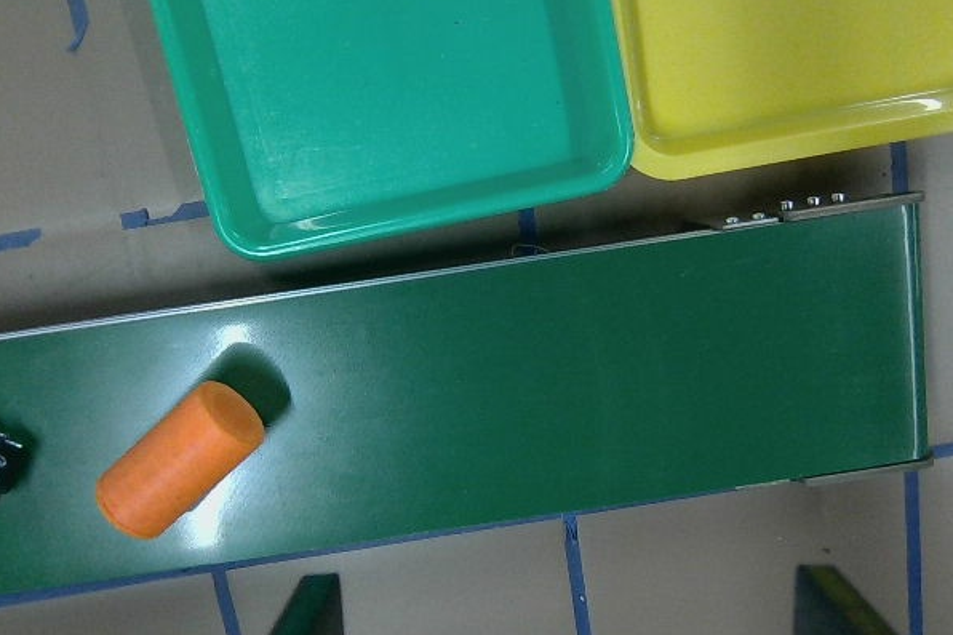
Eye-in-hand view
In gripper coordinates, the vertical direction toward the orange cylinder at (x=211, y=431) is down.
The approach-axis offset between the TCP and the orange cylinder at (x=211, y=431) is 22.5 cm.
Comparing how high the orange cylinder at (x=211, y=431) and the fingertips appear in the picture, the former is higher.
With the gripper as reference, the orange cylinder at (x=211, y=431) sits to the left.
